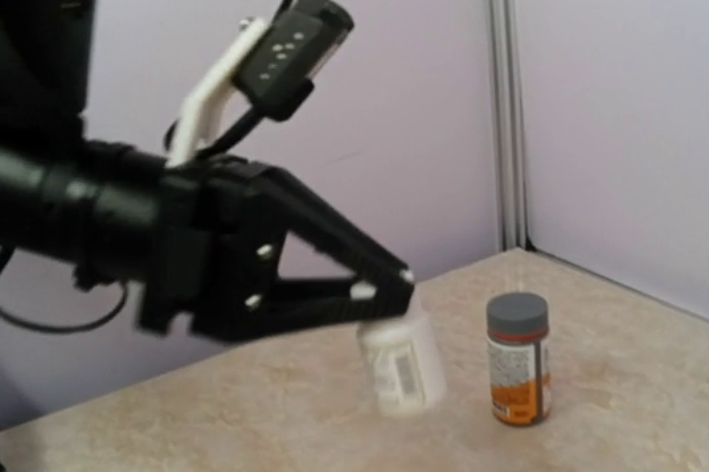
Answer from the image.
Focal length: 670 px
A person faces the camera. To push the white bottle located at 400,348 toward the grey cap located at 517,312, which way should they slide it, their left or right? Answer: left
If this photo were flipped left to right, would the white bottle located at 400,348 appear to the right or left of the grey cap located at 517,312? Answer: right
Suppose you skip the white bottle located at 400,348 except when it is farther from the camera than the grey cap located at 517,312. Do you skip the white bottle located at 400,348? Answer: yes
